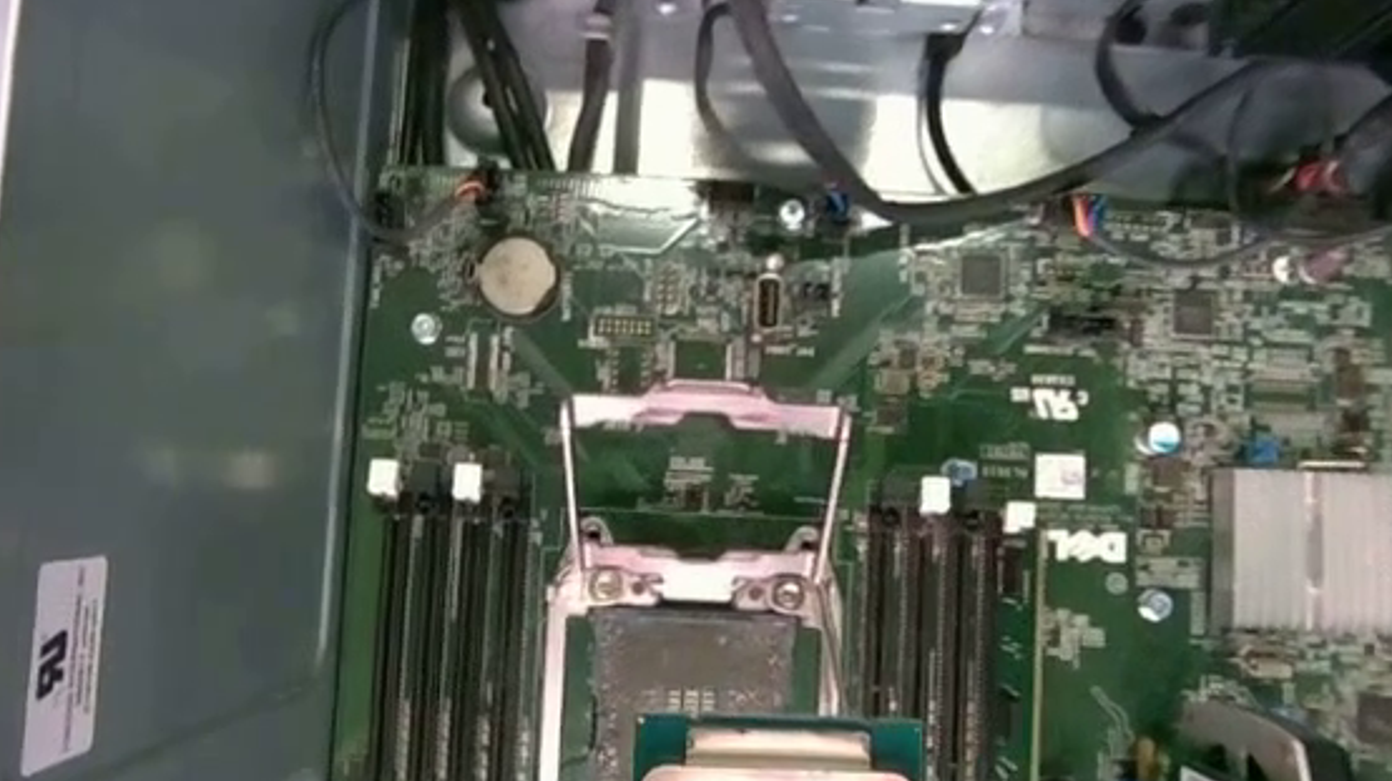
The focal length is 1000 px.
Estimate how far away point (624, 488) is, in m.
0.259
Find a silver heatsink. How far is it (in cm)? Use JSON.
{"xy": [1305, 538], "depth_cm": 25.2}
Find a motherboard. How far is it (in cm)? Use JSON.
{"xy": [1086, 513], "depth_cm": 26.2}
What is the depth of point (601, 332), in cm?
26.3
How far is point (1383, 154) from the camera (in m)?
0.266
